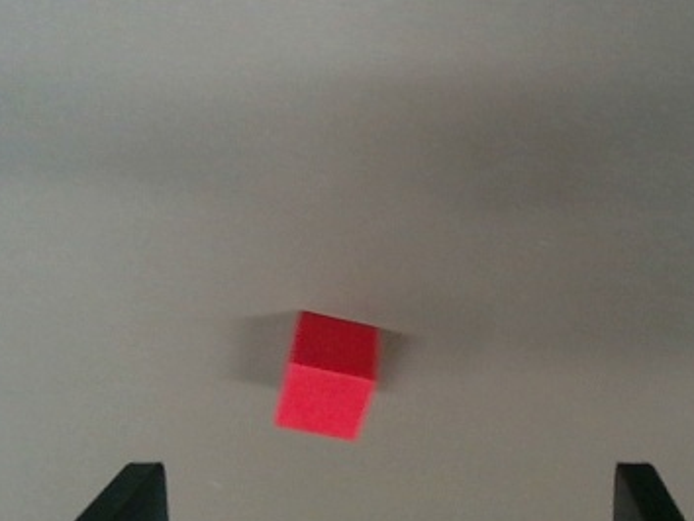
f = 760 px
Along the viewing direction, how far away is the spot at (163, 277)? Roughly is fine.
0.30 m.
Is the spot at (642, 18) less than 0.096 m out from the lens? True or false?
false
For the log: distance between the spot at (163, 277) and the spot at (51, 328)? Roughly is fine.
Approximately 0.05 m.
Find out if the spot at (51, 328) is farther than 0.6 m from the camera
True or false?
false
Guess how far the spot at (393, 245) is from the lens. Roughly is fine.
Estimated at 0.29 m.
